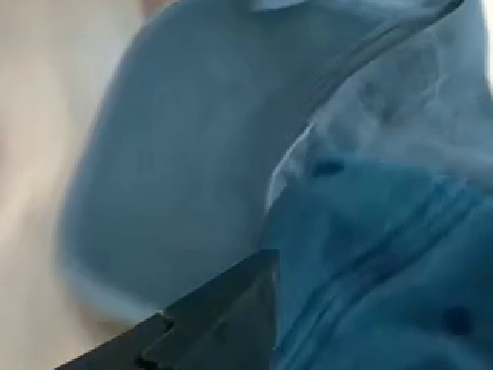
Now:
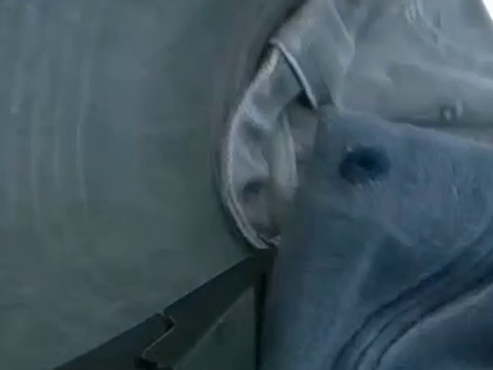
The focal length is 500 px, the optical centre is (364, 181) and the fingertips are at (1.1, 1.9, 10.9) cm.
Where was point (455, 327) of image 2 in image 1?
[410, 298]
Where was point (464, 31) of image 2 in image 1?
[481, 123]
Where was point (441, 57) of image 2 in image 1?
[456, 140]
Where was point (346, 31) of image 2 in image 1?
[367, 115]
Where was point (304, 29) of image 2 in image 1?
[332, 112]
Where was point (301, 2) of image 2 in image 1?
[331, 94]
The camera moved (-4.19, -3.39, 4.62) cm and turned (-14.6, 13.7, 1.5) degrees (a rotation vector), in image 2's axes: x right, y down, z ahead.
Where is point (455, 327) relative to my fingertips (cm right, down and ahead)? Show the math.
Match in image 1: (410, 298)
Lens distortion: small
With the camera's turn undone = (410, 298) rotated by (14.6, -13.7, -1.5) degrees = (291, 169)
Parallax in x = 291 - 455 = -164 px
Pixels from centre = 291 - 364 = -73 px
Depth = (focal length * move right - pixels from centre * move ahead) / parallax = (500 * (-4.19) - (-73) * 4.62) / (-164) = (-2095 - (-337.26)) / (-164) = -1757.74 / (-164) = 10.7 cm
Right of the camera = (x - centre x) * depth / focal length = (455 - 364) * 10.7 / 500 = 1.9 cm
Down from the camera = (y - centre y) * depth / focal length = (327 - 181) * 10.7 / 500 = 3.1 cm
Offset = (right, down, depth) - fingertips = (1.9, 3.1, 10.7) - (1.1, 1.9, 10.9) = (0.8, 1.2, -0.2) cm
Between the fingers? maybe
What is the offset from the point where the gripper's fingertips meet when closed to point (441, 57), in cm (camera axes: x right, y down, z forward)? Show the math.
Match in image 1: (456, 140)
Lens distortion: small
With the camera's turn undone = (456, 140) rotated by (14.6, -13.7, -1.5) degrees = (334, 6)
Parallax in x = 334 - 441 = -107 px
Pixels from centre = 334 - 364 = -30 px
Depth = (focal length * move right - pixels from centre * move ahead) / parallax = (500 * (-4.19) - (-30) * 4.62) / (-107) = (-2095 - (-138.6)) / (-107) = -1956.4 / (-107) = 18.3 cm
Right of the camera = (x - centre x) * depth / focal length = (441 - 364) * 18.3 / 500 = 2.8 cm
Down from the camera = (y - centre y) * depth / focal length = (57 - 181) * 18.3 / 500 = -4.5 cm
Offset = (right, down, depth) - fingertips = (2.8, -4.5, 18.3) - (1.1, 1.9, 10.9) = (1.7, -6.4, 7.4) cm
Between the fingers? no
